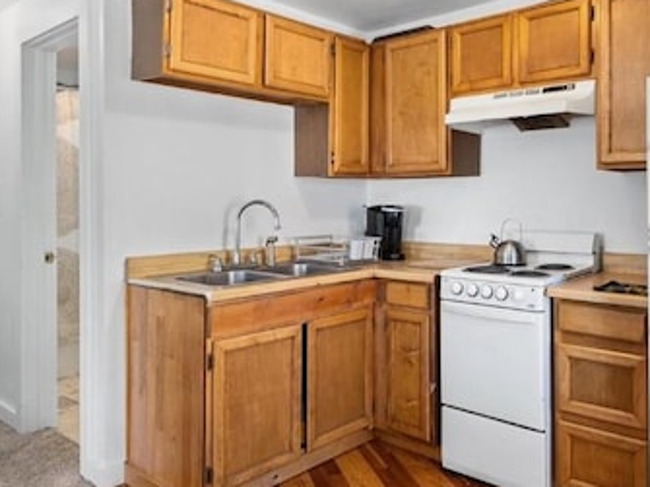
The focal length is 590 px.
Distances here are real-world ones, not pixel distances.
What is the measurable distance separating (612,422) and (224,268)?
1.97m

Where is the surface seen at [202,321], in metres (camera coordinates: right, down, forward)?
(-0.46, 0.30, 2.45)

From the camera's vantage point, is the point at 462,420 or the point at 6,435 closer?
the point at 462,420

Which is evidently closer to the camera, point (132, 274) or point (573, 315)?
point (573, 315)

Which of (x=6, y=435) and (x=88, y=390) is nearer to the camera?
(x=88, y=390)

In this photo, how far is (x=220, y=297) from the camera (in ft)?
8.06

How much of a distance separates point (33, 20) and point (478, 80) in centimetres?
245

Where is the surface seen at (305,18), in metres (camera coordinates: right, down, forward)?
(-0.11, -1.41, 3.59)

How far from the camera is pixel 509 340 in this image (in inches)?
99.4

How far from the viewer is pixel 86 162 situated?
282 centimetres

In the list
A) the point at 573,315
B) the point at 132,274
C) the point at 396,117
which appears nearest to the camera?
the point at 573,315

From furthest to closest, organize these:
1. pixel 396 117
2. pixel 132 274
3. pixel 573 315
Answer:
1. pixel 396 117
2. pixel 132 274
3. pixel 573 315

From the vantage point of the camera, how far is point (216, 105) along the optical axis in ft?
10.4

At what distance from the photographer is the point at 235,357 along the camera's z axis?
2563mm

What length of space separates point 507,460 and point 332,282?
1.12 m

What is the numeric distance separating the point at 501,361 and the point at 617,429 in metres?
0.53

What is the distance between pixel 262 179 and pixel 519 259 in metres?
1.50

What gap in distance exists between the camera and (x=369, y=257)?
3.59m

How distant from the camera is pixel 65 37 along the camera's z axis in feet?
10.8

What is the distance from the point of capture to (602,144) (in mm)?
2502

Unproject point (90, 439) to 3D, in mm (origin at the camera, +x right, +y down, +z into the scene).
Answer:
(-1035, 870, 2936)

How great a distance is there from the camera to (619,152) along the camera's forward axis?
246 centimetres

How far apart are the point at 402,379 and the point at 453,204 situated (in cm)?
111
